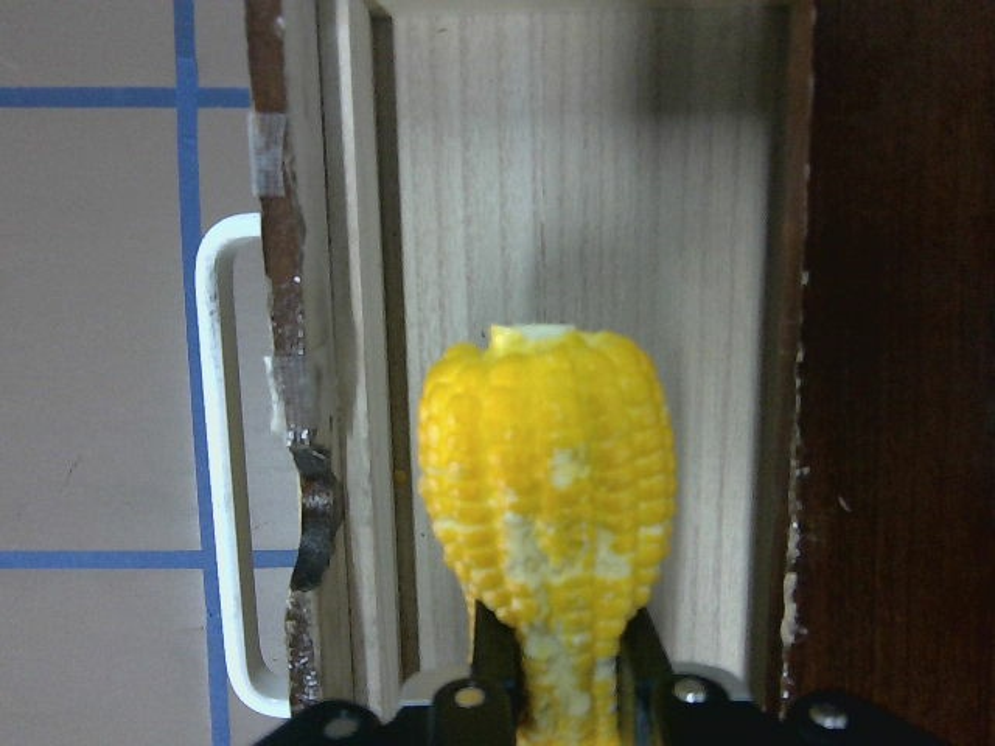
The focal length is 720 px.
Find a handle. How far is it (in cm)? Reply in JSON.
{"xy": [265, 690], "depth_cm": 24.6}
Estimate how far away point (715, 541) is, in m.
0.27
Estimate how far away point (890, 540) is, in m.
0.18
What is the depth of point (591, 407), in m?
0.13
